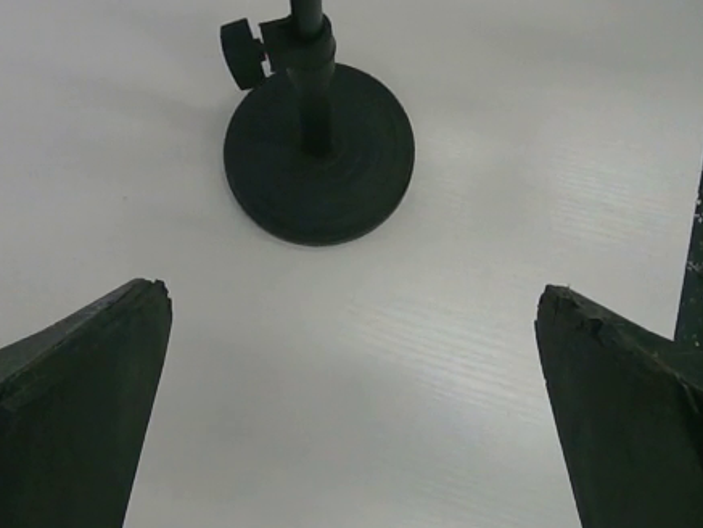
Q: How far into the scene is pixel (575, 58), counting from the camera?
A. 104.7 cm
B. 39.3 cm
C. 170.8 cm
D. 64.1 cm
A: B. 39.3 cm
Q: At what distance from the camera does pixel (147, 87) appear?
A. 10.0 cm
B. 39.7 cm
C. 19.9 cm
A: B. 39.7 cm
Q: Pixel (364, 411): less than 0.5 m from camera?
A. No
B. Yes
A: B. Yes
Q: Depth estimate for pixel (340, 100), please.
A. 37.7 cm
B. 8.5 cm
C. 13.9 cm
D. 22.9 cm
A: A. 37.7 cm
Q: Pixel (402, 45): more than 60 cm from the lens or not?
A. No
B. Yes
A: A. No
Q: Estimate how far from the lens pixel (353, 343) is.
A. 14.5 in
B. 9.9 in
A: A. 14.5 in
